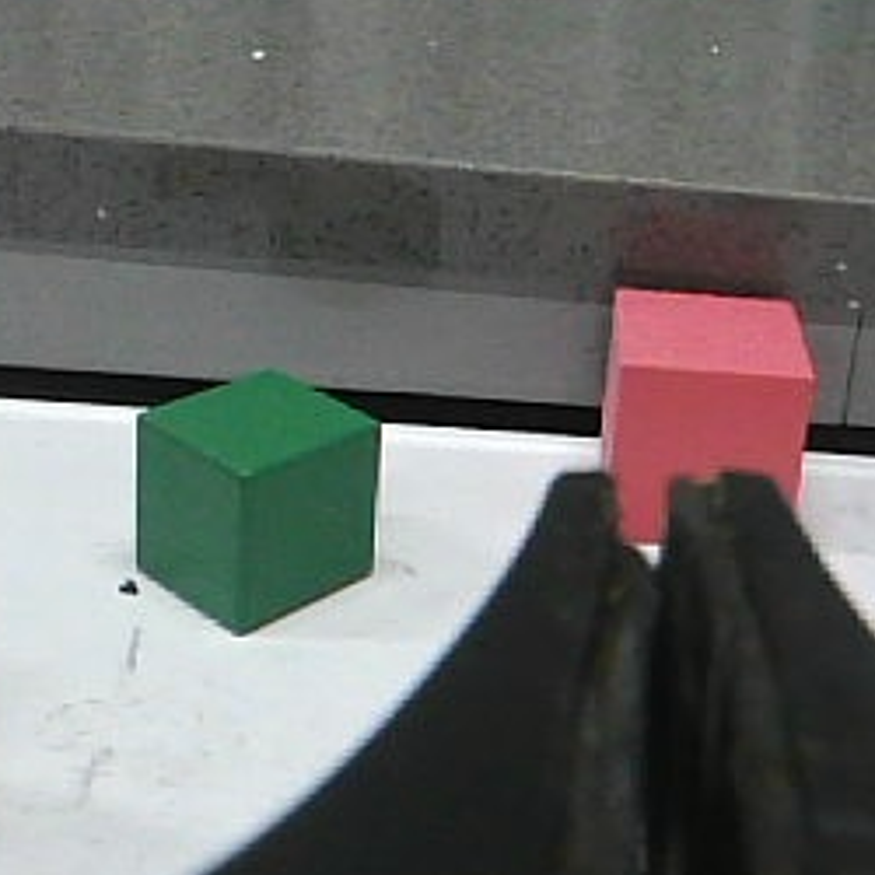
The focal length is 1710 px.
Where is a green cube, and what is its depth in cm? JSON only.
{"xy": [253, 474], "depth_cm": 44.6}
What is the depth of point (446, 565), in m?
0.50
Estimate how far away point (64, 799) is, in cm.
38.9
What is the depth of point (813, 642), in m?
0.10
